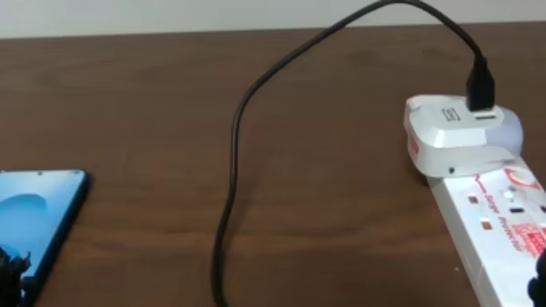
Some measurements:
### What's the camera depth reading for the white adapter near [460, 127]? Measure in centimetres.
32.9 centimeters

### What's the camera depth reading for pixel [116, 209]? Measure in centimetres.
36.7 centimeters

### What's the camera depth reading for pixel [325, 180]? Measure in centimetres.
38.3 centimeters

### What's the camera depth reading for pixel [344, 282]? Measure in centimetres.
31.2 centimeters

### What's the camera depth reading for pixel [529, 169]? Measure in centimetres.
35.2 centimeters

